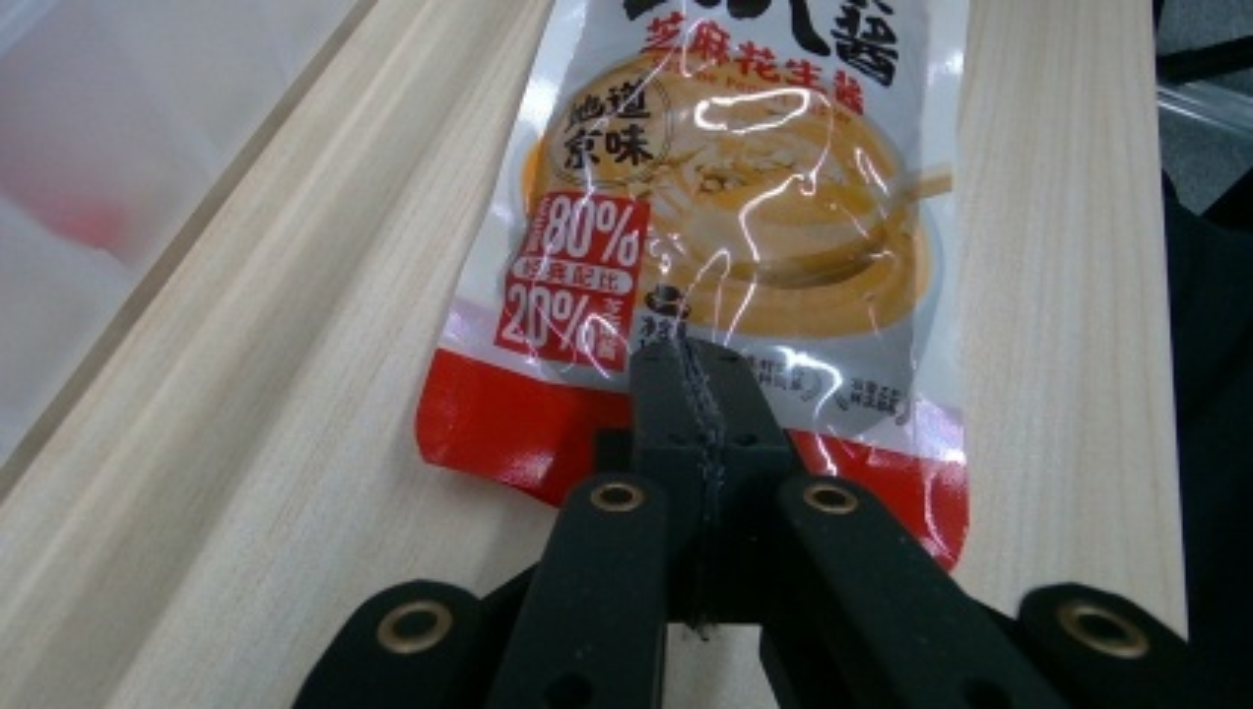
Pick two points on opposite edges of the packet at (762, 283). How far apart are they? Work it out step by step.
Physical size: about 9.8 cm
Opposite edges: (459, 283), (953, 283)
Apparent size = 953 - 459 = 494 px
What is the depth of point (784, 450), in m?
0.074
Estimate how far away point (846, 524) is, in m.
0.064
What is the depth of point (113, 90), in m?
0.087
